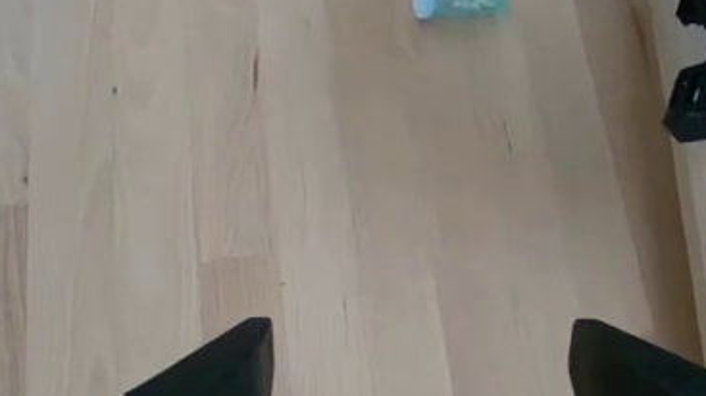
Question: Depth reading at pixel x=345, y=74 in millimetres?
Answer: 426

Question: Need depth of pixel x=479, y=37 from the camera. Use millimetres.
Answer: 453

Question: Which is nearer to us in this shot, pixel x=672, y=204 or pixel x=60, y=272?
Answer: pixel x=60, y=272

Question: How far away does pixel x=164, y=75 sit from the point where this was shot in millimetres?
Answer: 407

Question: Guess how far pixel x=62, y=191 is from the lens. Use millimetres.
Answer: 372

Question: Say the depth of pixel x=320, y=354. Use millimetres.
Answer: 360

